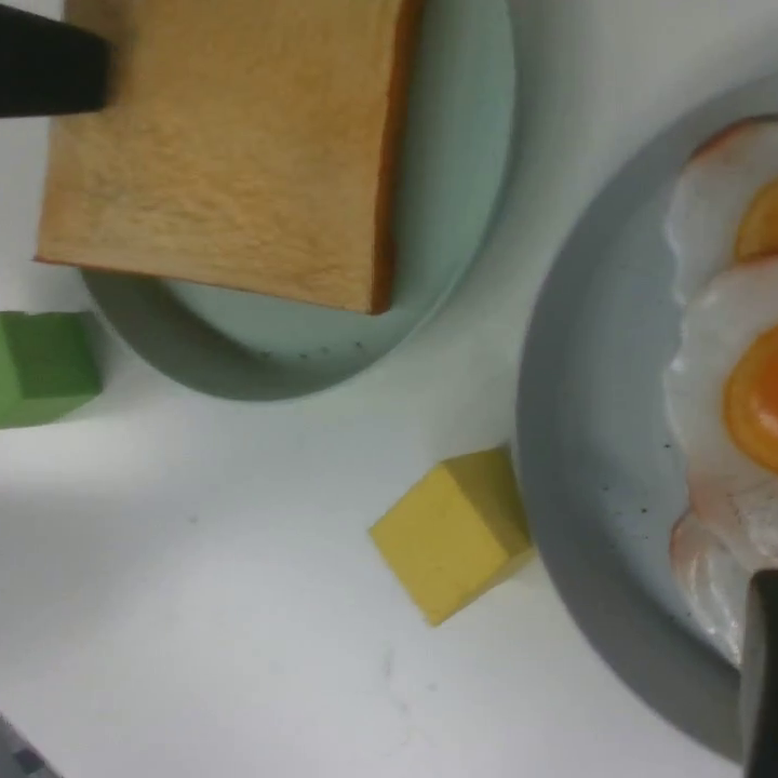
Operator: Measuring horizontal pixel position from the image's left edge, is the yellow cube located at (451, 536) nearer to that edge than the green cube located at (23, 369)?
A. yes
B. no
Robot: B
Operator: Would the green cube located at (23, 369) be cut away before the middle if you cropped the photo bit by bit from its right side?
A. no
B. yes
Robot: A
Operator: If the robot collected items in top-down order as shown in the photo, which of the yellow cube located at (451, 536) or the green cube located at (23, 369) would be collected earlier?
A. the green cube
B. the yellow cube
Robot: A
